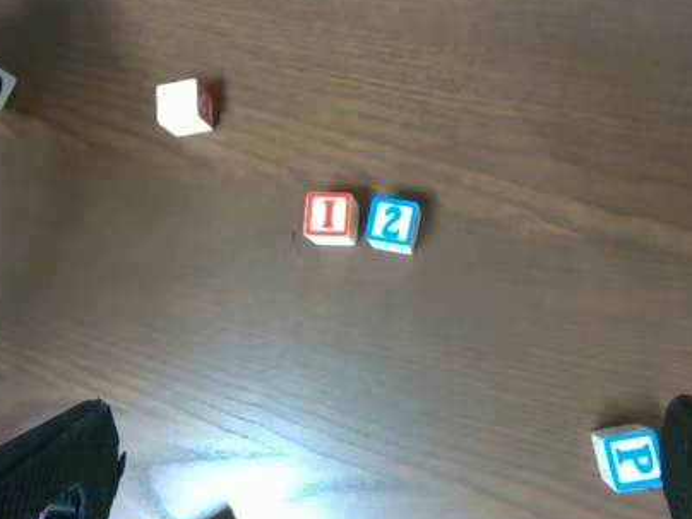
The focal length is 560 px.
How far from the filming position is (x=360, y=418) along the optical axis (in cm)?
36.9

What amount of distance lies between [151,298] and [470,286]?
0.750 feet

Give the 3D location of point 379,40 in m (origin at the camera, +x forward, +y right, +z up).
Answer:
(0.414, 0.026, 0.166)

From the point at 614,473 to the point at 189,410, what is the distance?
27.3 centimetres

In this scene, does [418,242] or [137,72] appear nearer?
[418,242]

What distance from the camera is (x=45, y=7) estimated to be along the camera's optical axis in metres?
0.482

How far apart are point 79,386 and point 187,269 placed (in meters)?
0.113

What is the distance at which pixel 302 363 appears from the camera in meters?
0.383

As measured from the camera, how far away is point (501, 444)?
348mm

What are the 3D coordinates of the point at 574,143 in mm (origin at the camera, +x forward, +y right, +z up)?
(371, 158, 80)

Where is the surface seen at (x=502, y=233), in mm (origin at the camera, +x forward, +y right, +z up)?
(370, 107, 17)

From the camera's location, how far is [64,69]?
46.6 centimetres

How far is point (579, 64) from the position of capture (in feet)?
1.247

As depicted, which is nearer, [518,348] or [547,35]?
[518,348]

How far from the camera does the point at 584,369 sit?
34.5cm

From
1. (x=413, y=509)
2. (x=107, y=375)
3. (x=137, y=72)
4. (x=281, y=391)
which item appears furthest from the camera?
(x=137, y=72)

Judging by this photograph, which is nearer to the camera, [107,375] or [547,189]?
[547,189]

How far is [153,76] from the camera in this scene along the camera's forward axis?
1.469 ft

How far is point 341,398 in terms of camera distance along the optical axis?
374mm

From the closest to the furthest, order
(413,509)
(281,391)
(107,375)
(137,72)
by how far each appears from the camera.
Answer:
(413,509) → (281,391) → (107,375) → (137,72)

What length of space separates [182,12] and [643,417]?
451mm

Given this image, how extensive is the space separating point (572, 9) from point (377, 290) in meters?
0.249

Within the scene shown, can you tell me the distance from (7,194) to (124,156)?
0.101 metres
